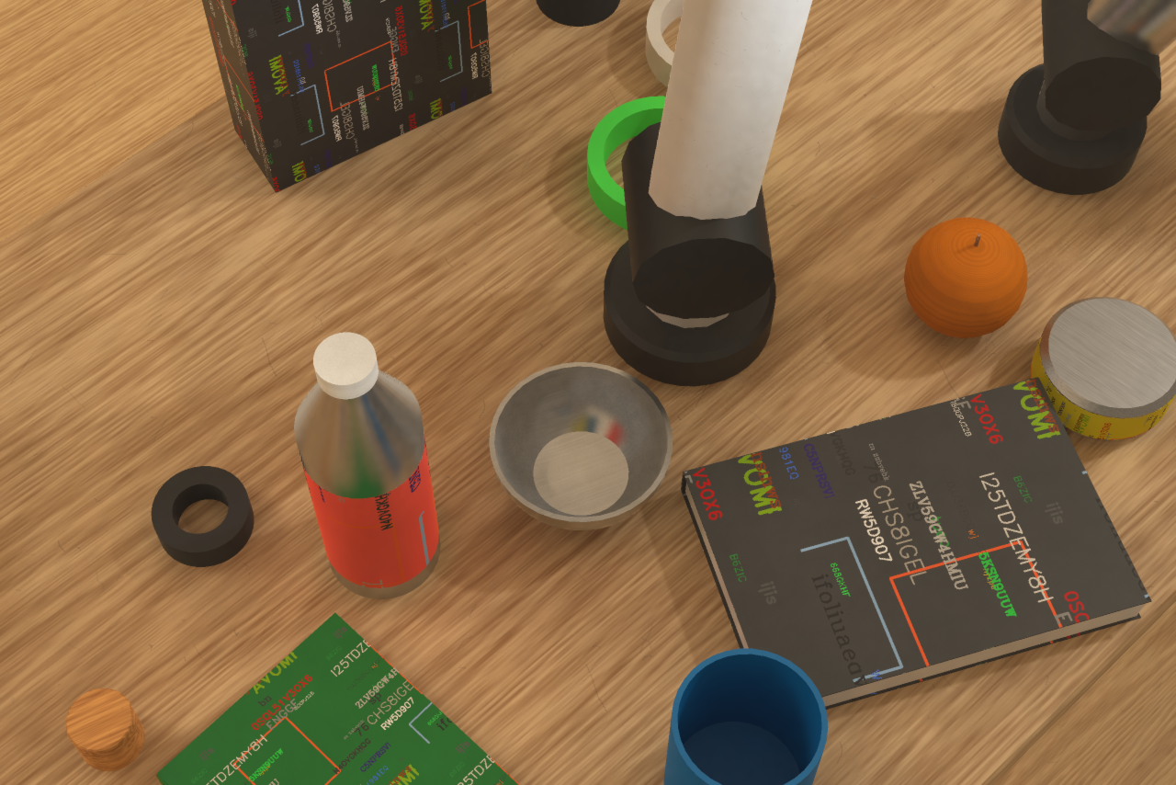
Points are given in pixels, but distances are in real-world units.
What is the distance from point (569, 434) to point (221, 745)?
0.884 feet

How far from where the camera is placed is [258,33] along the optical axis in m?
1.05

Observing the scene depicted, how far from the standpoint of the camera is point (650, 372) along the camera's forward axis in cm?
109.3

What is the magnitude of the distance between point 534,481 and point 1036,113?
1.341 ft

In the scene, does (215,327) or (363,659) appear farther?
(215,327)

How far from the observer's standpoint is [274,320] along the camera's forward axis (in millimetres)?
1124

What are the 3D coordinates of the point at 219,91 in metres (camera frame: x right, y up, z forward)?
(-0.417, 0.341, 2.052)

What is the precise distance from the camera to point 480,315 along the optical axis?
1.13m

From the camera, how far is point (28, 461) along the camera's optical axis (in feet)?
3.52

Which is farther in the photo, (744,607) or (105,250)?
(105,250)

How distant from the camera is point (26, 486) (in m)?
1.06

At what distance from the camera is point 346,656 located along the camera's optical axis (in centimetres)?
99.5

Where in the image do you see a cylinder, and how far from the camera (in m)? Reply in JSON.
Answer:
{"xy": [105, 729], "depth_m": 0.953}

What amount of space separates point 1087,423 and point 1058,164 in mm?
183

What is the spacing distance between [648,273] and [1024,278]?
0.24 metres

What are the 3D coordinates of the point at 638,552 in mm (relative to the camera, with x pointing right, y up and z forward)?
(29, -92, 1043)

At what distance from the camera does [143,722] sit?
38.93 inches
